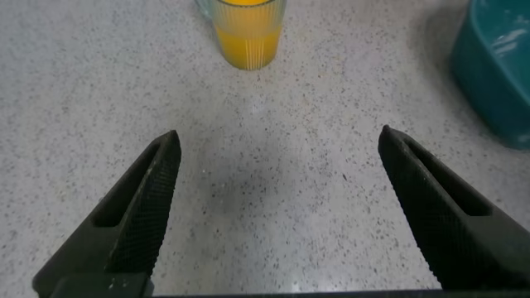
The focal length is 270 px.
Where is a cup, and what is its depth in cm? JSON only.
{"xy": [245, 19], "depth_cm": 24.7}
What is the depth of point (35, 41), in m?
0.350
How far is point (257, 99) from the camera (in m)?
0.324
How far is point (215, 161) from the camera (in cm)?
30.0
